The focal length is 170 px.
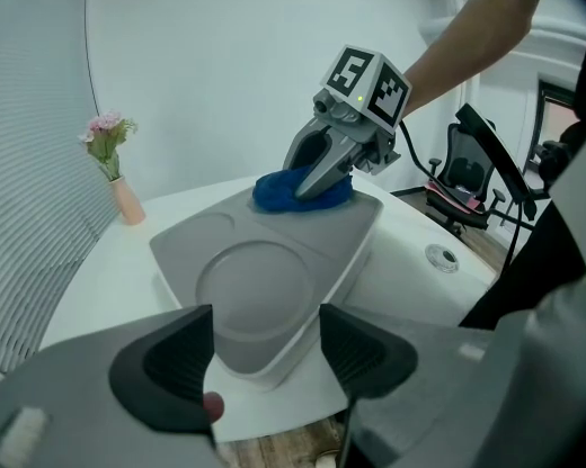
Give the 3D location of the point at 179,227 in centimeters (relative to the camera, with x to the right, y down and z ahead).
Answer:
(-13.9, -0.6, 18.1)

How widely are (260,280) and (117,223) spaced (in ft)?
1.694

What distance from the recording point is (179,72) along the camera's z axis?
0.571m

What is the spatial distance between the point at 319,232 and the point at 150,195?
1195mm

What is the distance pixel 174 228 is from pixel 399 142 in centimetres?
207.2

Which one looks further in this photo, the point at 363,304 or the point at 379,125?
the point at 363,304

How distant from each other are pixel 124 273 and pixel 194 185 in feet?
2.979

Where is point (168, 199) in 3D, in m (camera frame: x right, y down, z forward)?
(-0.386, -0.104, 0.437)

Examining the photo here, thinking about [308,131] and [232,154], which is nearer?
[308,131]

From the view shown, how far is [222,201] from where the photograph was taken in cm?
22.6

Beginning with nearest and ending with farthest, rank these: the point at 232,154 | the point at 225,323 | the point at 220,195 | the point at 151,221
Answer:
1. the point at 225,323
2. the point at 151,221
3. the point at 220,195
4. the point at 232,154

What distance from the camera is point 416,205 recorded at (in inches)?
75.15

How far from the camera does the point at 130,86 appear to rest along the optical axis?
1.556ft

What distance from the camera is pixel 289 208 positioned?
20.6 centimetres

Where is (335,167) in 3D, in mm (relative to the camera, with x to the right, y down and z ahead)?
(48, -74, 181)

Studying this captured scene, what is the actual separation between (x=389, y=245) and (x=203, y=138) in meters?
1.070

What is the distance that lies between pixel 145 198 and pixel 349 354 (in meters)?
1.290

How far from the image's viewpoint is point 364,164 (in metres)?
0.219

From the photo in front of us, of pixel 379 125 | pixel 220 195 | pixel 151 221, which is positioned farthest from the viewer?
pixel 220 195

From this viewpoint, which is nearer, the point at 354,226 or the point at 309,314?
the point at 309,314

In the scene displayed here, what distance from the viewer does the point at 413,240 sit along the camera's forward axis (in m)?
0.300

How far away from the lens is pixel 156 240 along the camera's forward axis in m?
0.162

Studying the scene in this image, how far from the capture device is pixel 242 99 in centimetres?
80.8
